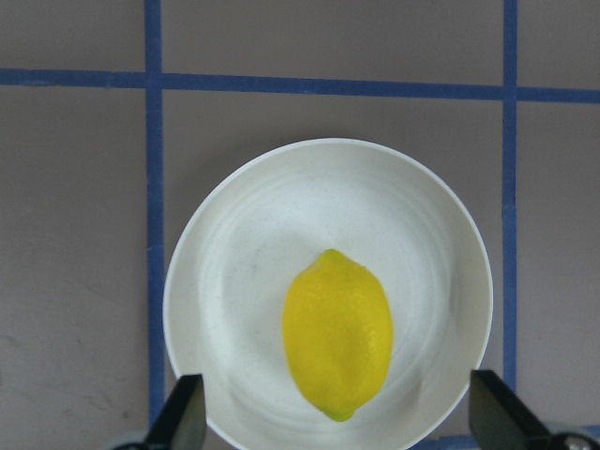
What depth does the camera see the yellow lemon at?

22.1 cm

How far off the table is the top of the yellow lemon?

6.7 cm

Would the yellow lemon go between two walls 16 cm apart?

Yes

